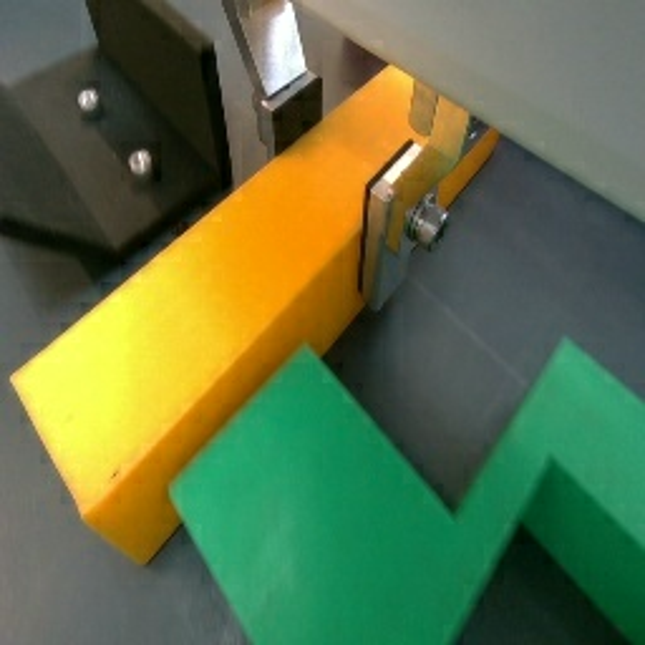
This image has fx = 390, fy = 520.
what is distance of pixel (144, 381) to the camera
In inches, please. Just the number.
3.7
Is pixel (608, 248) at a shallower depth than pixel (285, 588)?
no
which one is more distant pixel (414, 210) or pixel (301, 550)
pixel (414, 210)
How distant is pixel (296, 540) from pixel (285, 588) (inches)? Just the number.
0.3
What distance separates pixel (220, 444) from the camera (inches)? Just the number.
3.8
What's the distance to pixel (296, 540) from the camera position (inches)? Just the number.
3.4
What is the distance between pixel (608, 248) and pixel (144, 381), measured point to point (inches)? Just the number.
7.3
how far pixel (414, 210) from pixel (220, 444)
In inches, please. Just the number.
2.7
